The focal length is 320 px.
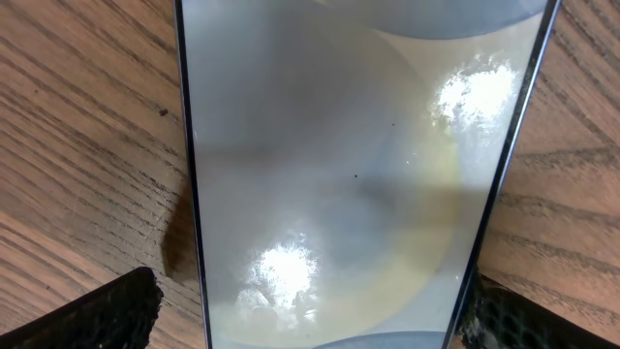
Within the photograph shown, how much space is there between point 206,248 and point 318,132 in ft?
0.166

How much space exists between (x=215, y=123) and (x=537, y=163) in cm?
8.4

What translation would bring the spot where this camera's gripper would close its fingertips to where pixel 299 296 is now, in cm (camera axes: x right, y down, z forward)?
(-0.3, 0.4, 0.2)

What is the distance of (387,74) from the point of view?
7.3 centimetres

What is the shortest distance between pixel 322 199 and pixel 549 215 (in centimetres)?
6.3

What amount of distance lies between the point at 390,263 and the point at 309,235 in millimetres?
25

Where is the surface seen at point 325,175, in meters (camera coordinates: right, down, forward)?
(0.004, 0.000, 0.083)

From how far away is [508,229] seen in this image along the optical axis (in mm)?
88

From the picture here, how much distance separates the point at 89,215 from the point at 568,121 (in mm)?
136

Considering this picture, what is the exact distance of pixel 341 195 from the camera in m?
0.085

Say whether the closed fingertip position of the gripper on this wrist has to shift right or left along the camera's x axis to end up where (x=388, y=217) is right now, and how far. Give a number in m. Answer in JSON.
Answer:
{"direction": "right", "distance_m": 0.022}

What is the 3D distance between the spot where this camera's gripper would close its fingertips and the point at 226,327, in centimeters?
3.6

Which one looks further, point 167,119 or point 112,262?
point 112,262

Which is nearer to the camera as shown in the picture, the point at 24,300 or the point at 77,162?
the point at 77,162

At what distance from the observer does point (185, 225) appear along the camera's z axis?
9.5cm

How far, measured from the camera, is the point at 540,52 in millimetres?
70

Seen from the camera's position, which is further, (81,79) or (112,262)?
(112,262)

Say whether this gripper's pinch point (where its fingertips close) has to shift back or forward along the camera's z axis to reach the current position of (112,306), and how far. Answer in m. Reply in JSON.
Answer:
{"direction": "back", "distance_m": 0.020}

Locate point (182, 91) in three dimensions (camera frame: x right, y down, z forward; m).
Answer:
(-0.033, -0.021, 0.080)

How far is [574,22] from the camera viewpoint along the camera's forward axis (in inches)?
2.69

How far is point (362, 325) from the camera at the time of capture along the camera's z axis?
0.329 ft

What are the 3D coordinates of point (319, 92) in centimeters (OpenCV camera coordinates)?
(0.2, -2.0, 7.5)

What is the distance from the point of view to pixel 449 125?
0.076m

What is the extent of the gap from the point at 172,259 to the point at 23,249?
51mm

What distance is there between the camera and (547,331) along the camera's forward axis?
0.061 metres
